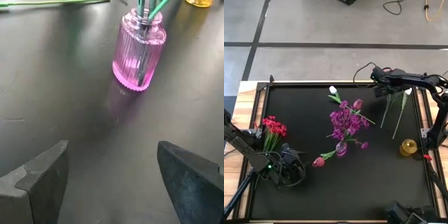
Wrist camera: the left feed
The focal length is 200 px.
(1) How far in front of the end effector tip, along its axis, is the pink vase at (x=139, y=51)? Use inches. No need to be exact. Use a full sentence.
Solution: Depth-wise, along the approach, the pink vase at (x=139, y=51) lies in front of the fingers by 5 inches.
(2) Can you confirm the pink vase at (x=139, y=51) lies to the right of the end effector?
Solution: Yes.
